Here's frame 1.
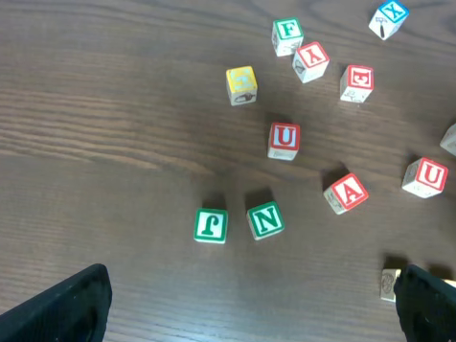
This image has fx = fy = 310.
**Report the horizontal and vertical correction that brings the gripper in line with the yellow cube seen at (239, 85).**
left: 0.011 m / up: 0.007 m

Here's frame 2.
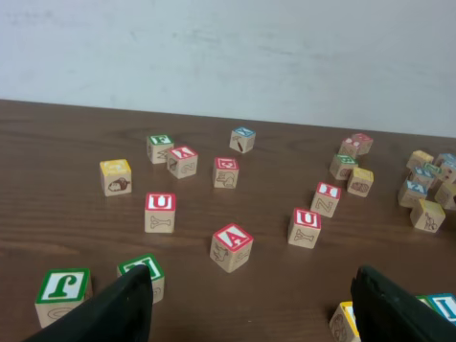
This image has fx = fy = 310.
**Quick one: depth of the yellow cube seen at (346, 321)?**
0.248 m

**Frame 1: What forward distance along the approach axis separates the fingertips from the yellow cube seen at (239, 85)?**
0.284 m

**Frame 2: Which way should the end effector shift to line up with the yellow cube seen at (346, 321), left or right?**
right

